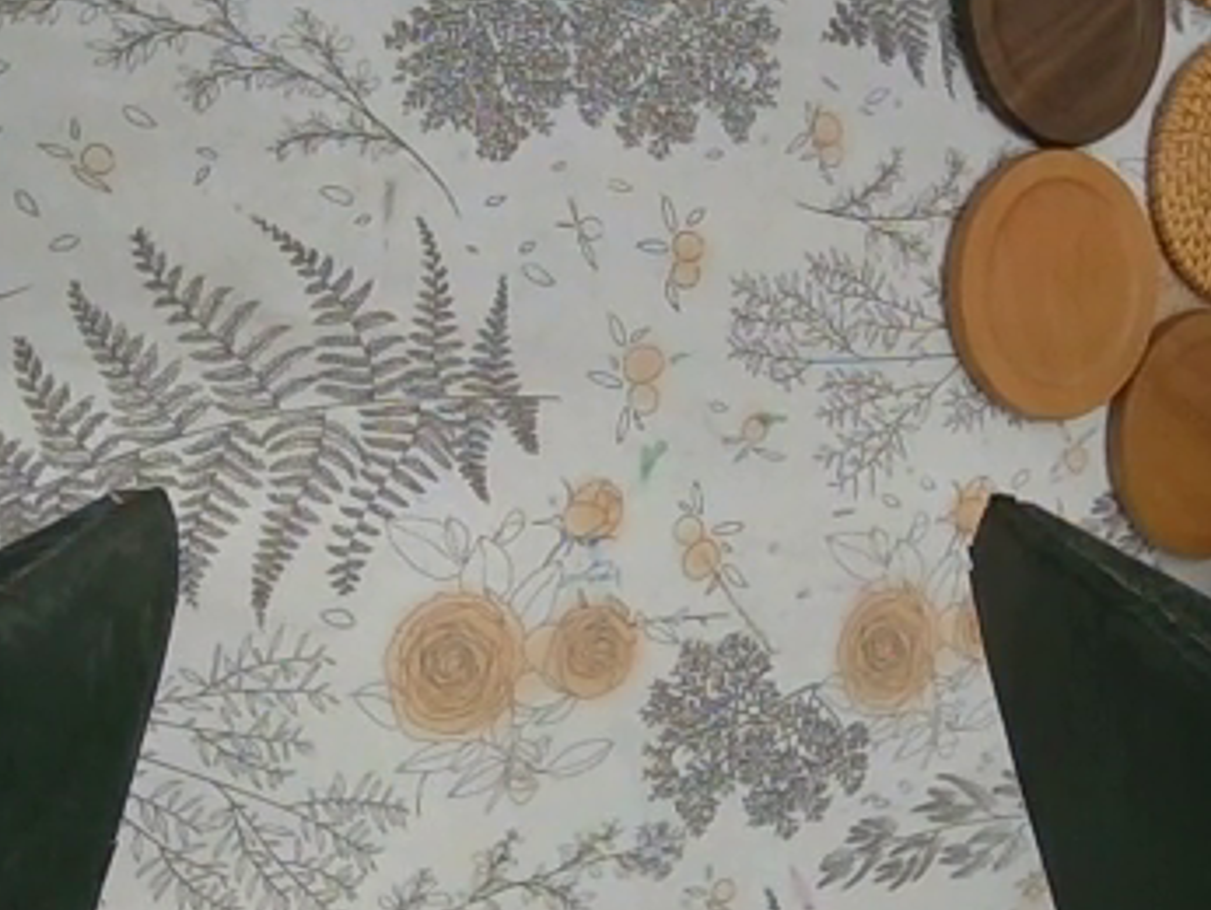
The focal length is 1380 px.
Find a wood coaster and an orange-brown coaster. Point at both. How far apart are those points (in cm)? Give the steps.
Wood coaster: pixel (1055, 264), depth ≈ 45.6 cm
Orange-brown coaster: pixel (1202, 418), depth ≈ 49.0 cm
Difference across the image ≈ 8.3 cm
Depth difference = 49.0 - 45.6 = 3.4 cm
Total distance = √(difference across the image² + depth difference²) = √(8.3² + 3.4²) = 9.0 cm
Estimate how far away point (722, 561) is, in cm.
40.8
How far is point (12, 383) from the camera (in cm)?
31.9
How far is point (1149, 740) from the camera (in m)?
0.10
